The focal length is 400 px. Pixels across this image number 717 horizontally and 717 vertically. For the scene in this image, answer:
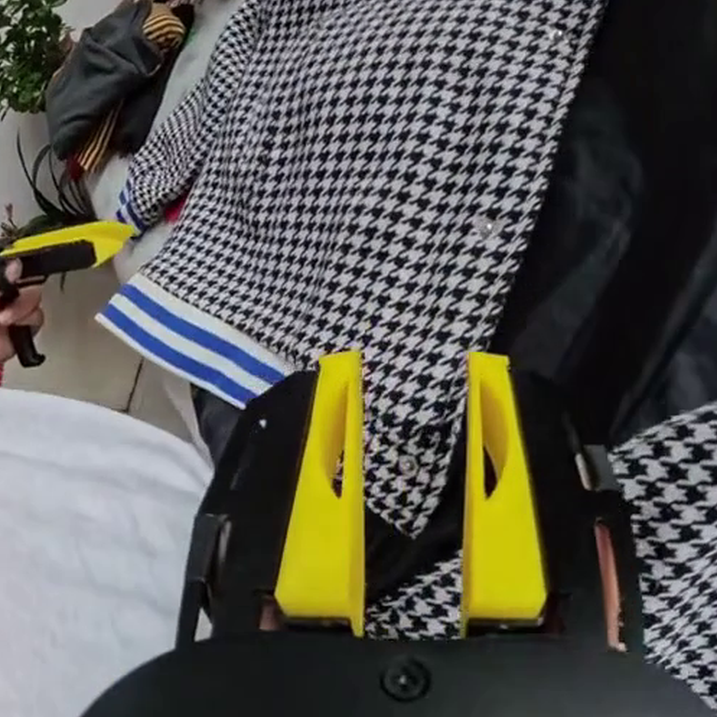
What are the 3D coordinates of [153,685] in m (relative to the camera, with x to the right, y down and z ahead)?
(-0.030, 0.046, 0.042)

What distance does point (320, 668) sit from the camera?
0.045m

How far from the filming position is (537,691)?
0.126ft

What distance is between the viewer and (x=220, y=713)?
0.129 ft

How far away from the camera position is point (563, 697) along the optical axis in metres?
0.037

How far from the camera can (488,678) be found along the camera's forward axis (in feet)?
0.134

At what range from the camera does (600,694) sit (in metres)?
0.036

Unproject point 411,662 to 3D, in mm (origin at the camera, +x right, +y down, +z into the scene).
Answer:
(7, 41, 45)

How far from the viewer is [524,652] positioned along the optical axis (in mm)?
43

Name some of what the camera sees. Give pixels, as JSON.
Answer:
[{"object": "jacket", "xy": [388, 93]}, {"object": "plant", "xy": [20, 35]}]

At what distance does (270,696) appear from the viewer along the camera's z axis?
42 millimetres
